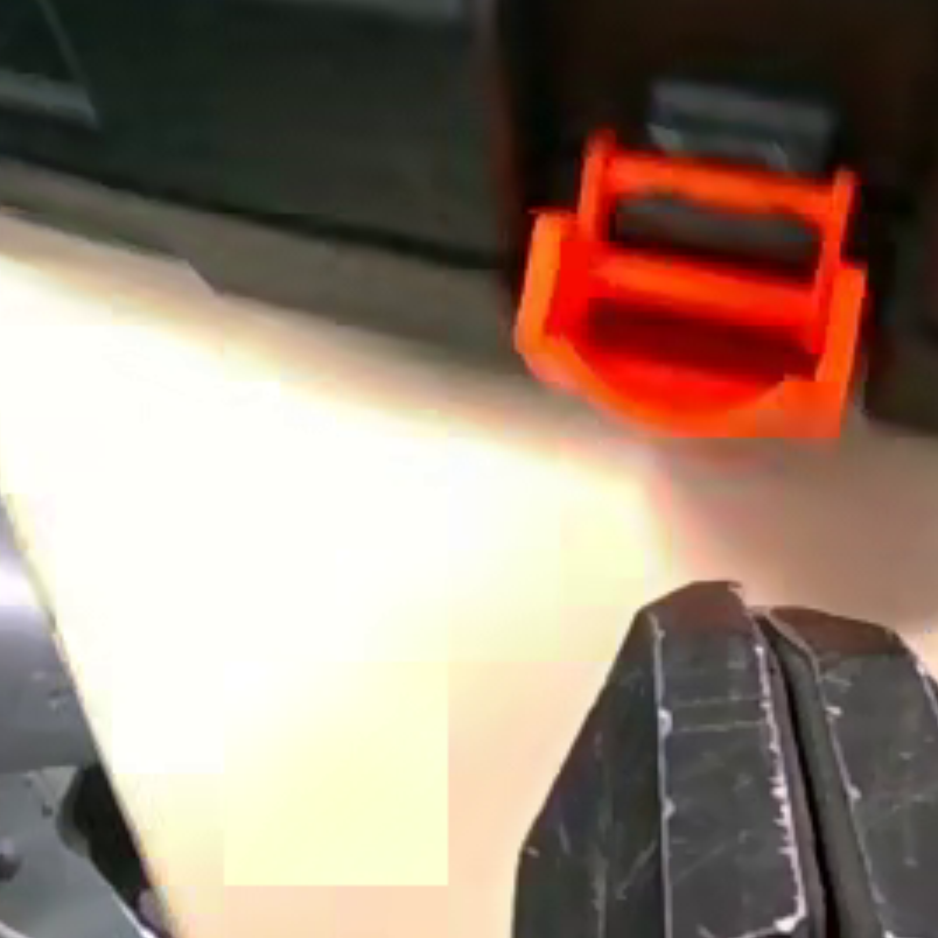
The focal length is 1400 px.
Query: What's the z-distance of the latch at column 691, row 292 from the camera (centimetres)?
Result: 12.0 cm
Query: Is the breadth of the latch at column 691, row 292 smaller than 1 cm? True or false?
Result: false
